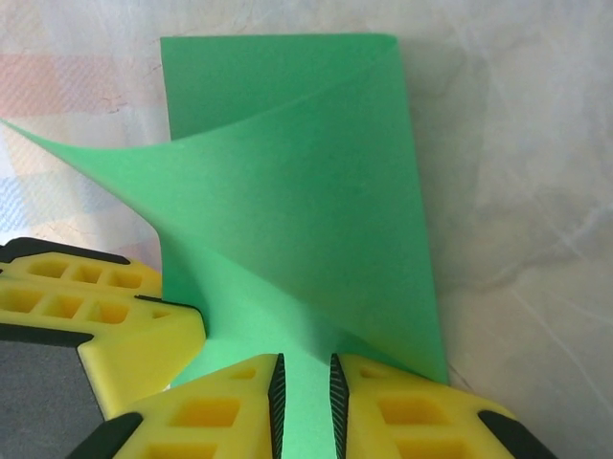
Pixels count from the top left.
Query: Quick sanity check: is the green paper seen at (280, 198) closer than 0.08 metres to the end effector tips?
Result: yes
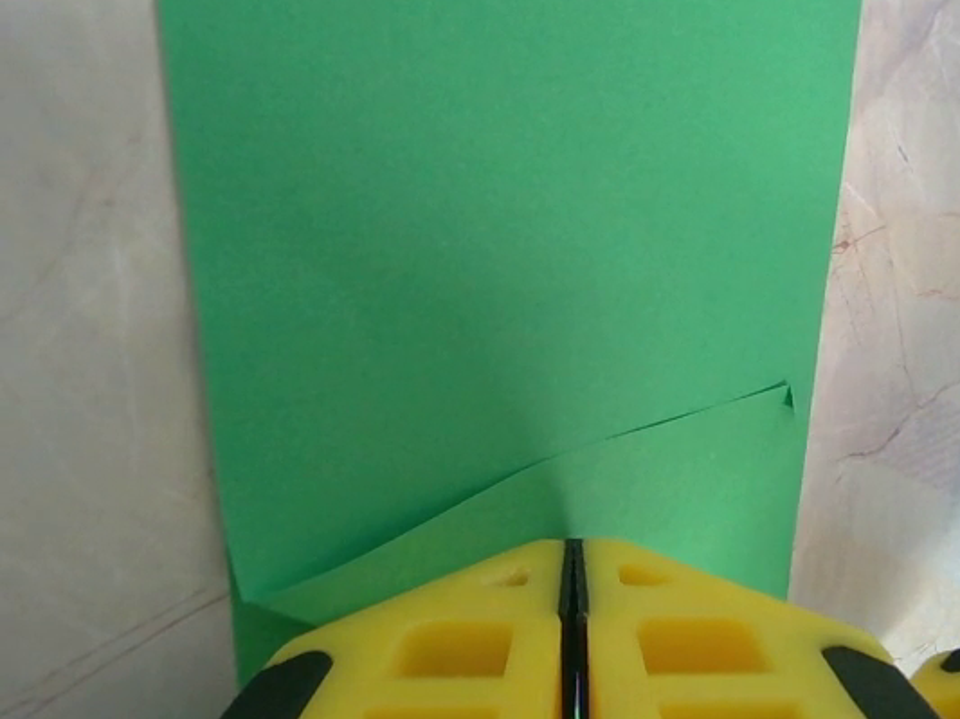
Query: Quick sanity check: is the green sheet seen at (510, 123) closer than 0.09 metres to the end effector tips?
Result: yes
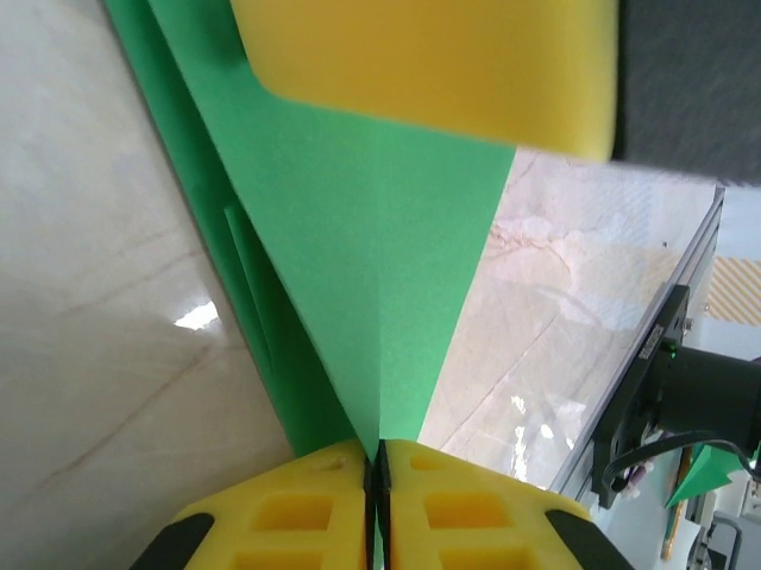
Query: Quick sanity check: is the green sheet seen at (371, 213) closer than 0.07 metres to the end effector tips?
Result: yes
